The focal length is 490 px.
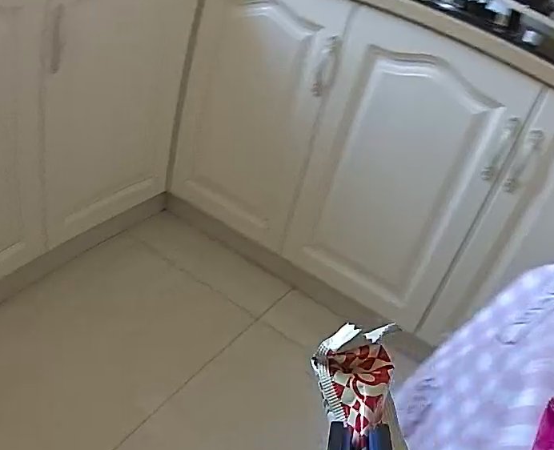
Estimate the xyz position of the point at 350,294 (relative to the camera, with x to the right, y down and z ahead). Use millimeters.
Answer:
(182, 172, 1217)

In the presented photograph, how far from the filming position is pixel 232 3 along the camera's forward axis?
3.608 ft

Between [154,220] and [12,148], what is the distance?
58.5 centimetres

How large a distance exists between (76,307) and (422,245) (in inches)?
31.95

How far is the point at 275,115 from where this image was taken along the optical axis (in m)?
1.149

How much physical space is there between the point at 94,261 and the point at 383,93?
821 millimetres

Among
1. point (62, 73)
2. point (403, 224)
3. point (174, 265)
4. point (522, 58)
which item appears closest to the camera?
point (522, 58)

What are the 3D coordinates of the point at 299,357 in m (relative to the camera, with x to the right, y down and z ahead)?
(0.049, 0.306, 1.123)

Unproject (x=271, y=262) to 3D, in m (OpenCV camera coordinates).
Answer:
(-0.014, 0.099, 1.325)

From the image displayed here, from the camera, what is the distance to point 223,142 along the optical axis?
4.157ft

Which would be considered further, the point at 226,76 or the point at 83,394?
the point at 226,76

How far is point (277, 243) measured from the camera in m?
1.288

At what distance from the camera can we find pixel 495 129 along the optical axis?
870 mm

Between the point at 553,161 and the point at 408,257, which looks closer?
the point at 553,161

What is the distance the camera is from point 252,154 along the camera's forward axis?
1.229 metres

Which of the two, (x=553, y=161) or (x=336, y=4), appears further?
(x=336, y=4)

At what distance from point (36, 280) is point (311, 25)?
2.845 ft

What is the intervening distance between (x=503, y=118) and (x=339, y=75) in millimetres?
350

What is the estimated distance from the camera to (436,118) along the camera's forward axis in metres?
0.933

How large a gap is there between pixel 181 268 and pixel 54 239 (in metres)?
0.346

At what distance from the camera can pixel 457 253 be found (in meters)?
1.011

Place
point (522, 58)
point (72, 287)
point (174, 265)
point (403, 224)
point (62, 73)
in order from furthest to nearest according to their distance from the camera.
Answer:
point (174, 265) > point (72, 287) > point (403, 224) > point (62, 73) > point (522, 58)

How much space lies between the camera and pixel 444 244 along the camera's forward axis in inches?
40.22
